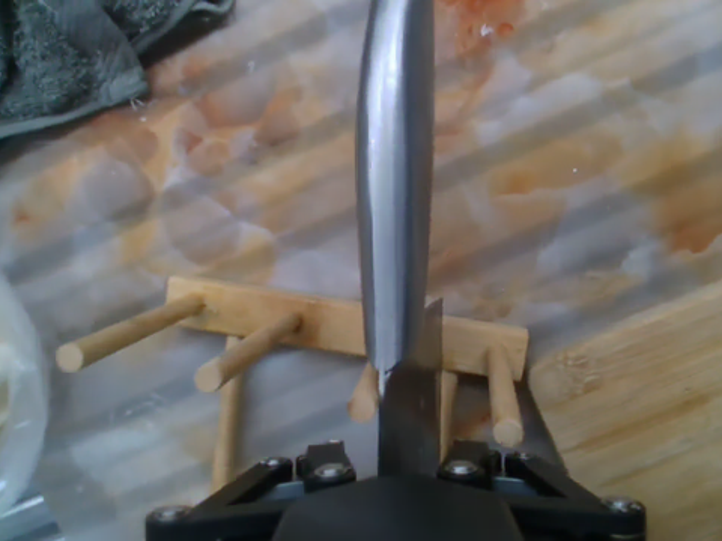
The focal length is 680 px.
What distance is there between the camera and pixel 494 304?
297 mm

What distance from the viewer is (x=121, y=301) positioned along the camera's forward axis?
321mm

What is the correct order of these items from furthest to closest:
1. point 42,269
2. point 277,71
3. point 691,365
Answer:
point 42,269 → point 277,71 → point 691,365

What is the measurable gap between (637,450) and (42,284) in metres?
0.274

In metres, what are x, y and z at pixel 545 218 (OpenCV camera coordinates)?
(0.080, -0.022, 0.289)

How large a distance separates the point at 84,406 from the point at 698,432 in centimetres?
27.4

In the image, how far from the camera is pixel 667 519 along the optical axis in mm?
280

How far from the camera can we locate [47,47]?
0.295 meters

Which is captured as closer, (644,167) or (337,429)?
(644,167)

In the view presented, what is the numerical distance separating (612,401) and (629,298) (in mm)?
45

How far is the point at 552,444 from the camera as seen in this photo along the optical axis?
296 millimetres

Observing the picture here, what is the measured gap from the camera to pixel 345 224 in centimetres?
30.2

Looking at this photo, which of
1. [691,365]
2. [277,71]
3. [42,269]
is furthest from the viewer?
[42,269]

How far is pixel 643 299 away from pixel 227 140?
0.194 meters

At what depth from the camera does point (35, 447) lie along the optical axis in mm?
301

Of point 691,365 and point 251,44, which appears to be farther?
point 251,44

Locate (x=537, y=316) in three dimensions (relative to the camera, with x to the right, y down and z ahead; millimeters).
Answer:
(78, 20, 294)

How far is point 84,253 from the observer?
0.321m

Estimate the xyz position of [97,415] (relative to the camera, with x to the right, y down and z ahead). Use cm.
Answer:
(-12.3, 6.8, 33.0)

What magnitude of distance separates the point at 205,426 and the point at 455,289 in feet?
0.435

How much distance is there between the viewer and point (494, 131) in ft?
0.945

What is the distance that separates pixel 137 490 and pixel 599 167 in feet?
0.847
